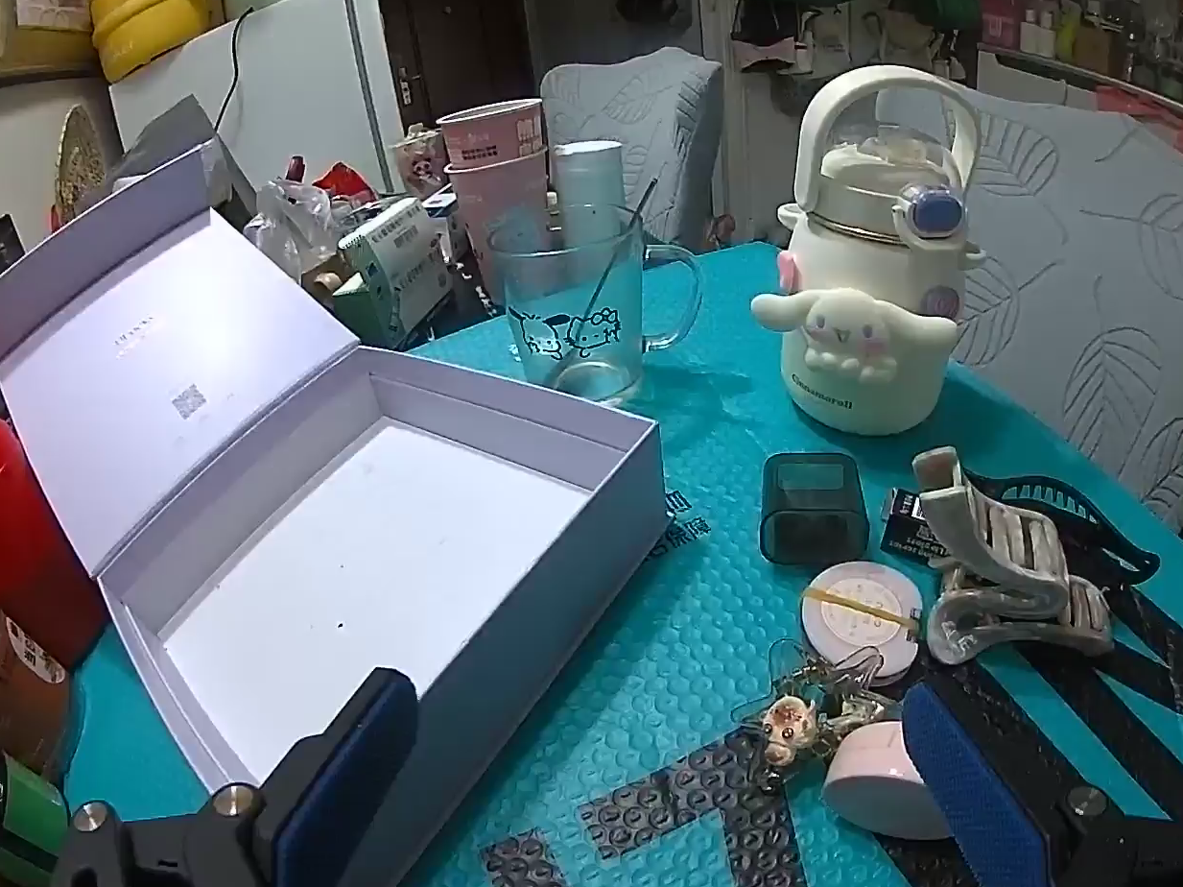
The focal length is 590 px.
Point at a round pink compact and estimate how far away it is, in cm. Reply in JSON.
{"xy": [860, 617], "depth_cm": 22.1}
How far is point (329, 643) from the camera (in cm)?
24.0
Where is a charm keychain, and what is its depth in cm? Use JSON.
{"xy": [802, 723], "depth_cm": 17.2}
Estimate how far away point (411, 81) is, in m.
2.707
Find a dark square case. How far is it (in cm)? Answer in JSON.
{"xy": [814, 509], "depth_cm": 23.2}
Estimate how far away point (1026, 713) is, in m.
0.192
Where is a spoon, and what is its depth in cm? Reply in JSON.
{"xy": [616, 251], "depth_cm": 28.2}
